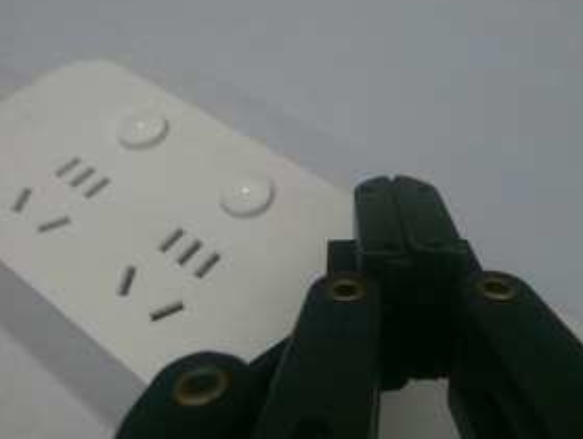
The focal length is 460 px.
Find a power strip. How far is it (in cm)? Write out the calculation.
Position in the image: (164, 227)
Edges: (63, 311), (194, 108)
Apparent span = √((194 - 63)² + (311 - 108)²) = 242 px
Physical span ≈ 6.8 cm
Distance = focal length · physical span / apparent span = 460 · 6.8 / 242 = 12.9 cm
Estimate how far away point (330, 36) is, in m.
0.220
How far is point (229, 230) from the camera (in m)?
0.119
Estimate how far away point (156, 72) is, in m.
0.200
